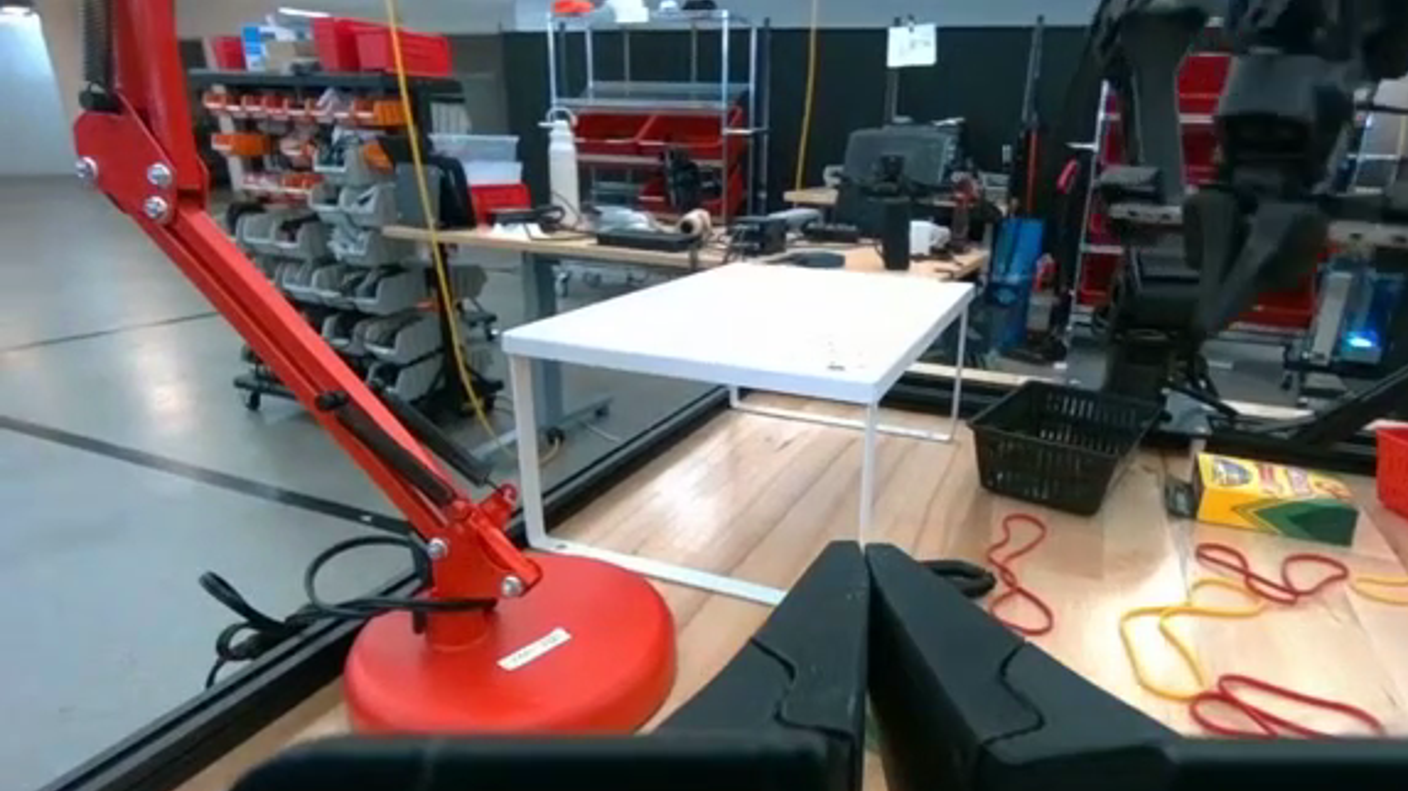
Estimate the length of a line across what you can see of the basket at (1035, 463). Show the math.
Actual span ≈ 10.6 cm
Edge pixels: (974, 434), (1124, 459)
Span in pixels = √((1124 − 974)² + (459 − 434)²) = 152 px
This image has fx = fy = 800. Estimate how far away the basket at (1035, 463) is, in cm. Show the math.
Depth = focal length × actual span ÷ span in pixels = 800 × 10.6 ÷ 152 = 55.8 cm
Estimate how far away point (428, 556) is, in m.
0.35
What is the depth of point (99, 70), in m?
0.31
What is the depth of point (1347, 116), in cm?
41.8
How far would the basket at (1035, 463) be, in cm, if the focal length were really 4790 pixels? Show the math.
Depth = focal length × actual span ÷ span in pixels = 4790 × 10.6 ÷ 152 = 334.0 cm
